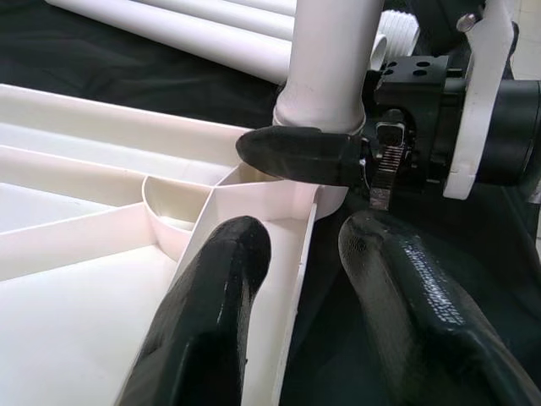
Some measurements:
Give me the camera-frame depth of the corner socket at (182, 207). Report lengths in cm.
about 18.8 centimetres
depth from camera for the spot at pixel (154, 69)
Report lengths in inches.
about 11.6 inches
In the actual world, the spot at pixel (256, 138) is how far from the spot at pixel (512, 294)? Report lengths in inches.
about 5.9 inches
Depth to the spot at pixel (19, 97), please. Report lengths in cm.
about 21.8 centimetres
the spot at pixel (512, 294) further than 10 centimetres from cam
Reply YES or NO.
YES
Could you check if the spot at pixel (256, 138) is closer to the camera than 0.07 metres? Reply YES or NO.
NO
